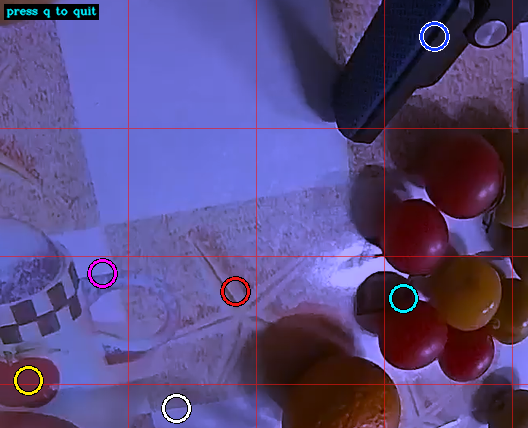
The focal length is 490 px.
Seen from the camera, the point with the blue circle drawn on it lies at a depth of 0.081 metres.
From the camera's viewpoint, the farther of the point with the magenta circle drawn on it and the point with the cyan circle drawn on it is the point with the cyan circle drawn on it.
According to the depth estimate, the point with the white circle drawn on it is 0.141 metres from the camera.
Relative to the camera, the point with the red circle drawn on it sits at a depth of 0.133 metres.
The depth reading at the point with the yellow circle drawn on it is 0.126 metres.
